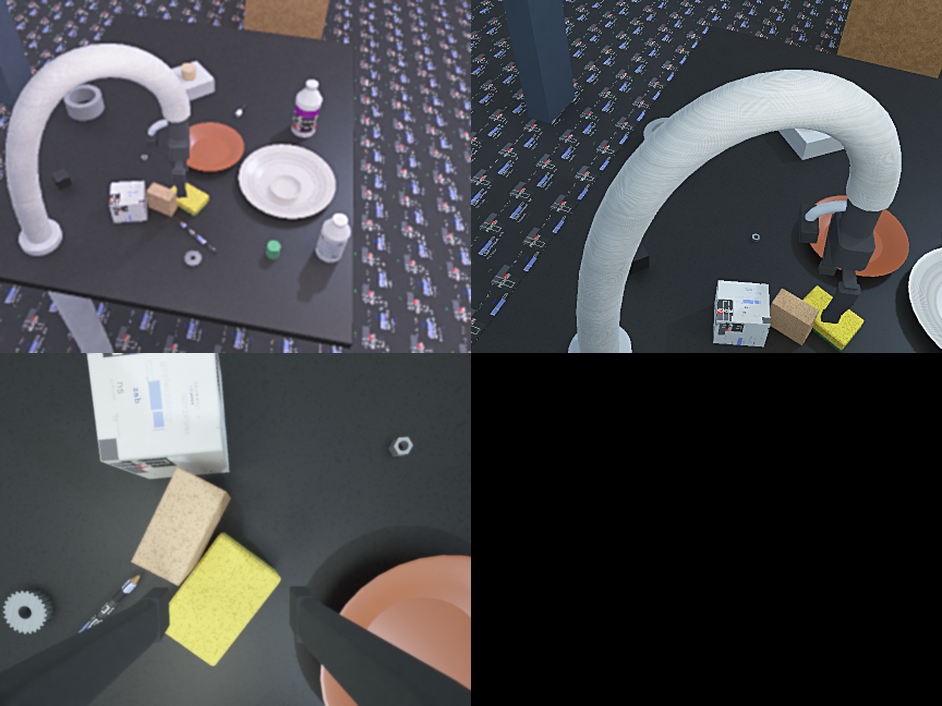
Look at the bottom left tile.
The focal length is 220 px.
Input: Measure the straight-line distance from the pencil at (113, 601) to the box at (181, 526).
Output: 0.115m
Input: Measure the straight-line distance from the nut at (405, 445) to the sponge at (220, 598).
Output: 0.193m
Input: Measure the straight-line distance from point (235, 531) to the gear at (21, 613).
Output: 0.204m
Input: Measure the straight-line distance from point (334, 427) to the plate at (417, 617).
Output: 0.176m
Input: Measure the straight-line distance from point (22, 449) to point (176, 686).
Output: 0.251m
